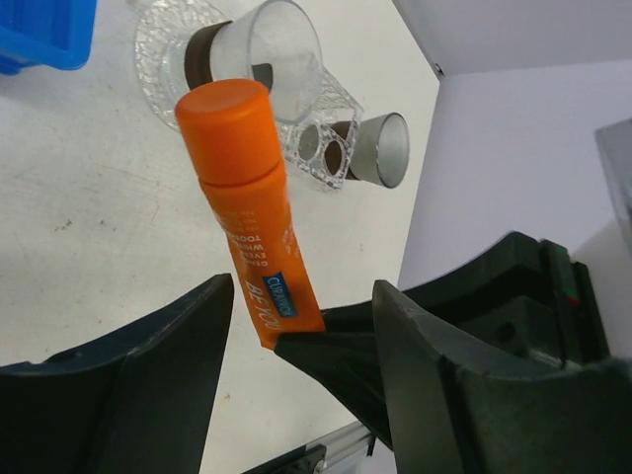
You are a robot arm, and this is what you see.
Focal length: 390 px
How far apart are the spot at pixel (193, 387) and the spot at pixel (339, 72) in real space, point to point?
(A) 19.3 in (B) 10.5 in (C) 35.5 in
(A) 19.3 in
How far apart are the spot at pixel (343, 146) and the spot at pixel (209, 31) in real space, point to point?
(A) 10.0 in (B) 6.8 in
(B) 6.8 in
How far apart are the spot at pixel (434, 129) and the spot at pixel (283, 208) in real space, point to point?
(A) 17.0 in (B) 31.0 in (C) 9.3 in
(B) 31.0 in
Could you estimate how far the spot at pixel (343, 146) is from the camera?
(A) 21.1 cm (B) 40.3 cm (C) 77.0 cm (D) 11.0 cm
(B) 40.3 cm
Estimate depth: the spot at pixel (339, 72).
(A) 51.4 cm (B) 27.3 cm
(A) 51.4 cm
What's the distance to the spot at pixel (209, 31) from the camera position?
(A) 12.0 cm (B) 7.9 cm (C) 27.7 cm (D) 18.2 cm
(C) 27.7 cm
